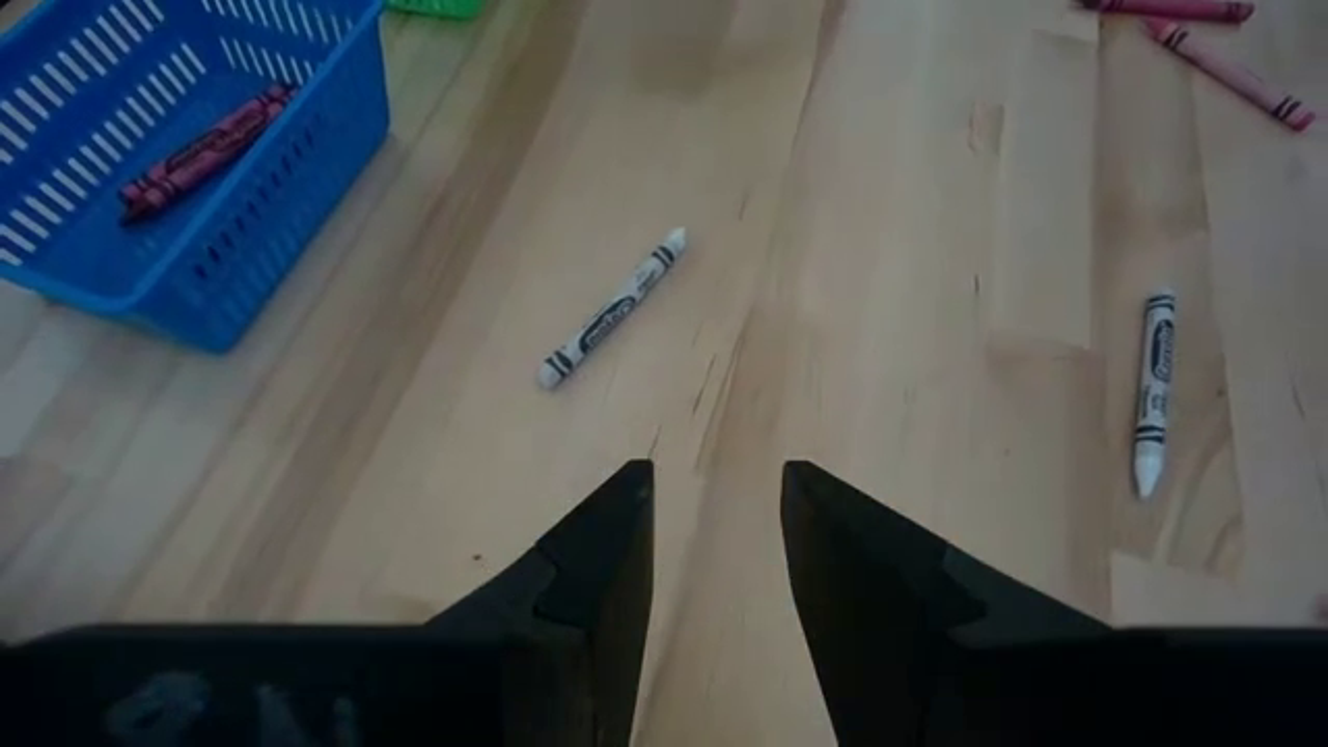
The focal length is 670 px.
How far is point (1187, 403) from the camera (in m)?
0.252
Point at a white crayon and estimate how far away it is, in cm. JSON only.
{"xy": [561, 364], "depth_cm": 24.3}
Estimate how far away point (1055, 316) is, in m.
0.268
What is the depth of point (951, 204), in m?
0.291
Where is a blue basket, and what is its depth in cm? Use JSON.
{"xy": [127, 71], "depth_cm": 26.9}
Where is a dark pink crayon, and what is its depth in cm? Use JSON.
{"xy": [1283, 106], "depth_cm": 32.0}
